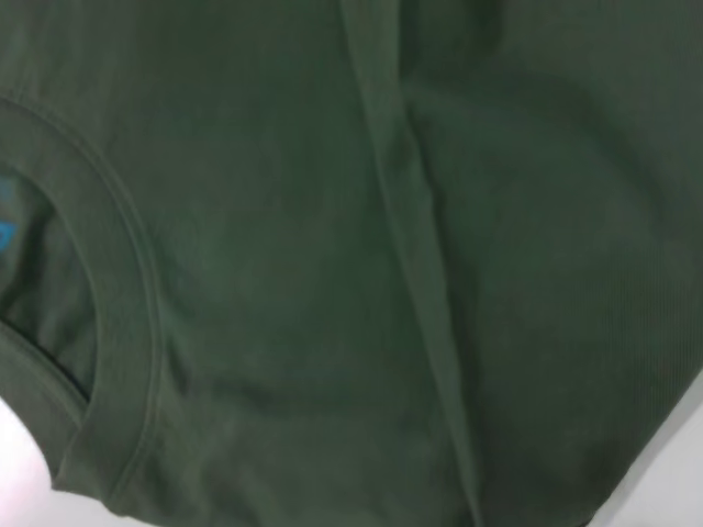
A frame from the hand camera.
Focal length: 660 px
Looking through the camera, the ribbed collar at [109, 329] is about 23.5 cm away.
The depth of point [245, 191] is 22.1 cm.
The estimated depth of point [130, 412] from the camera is 23.2 cm.
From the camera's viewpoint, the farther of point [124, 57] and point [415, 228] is point [124, 57].
